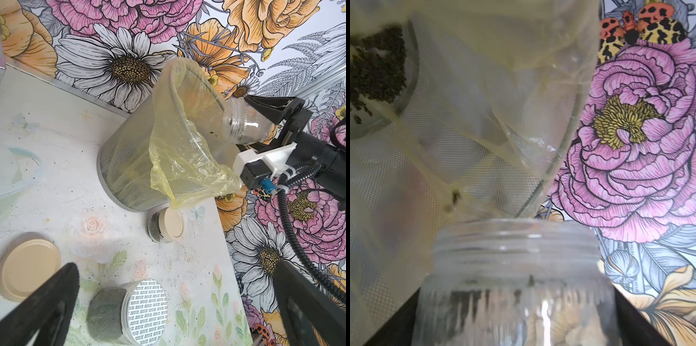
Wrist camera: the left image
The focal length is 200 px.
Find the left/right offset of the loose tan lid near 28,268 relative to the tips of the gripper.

228 mm left.

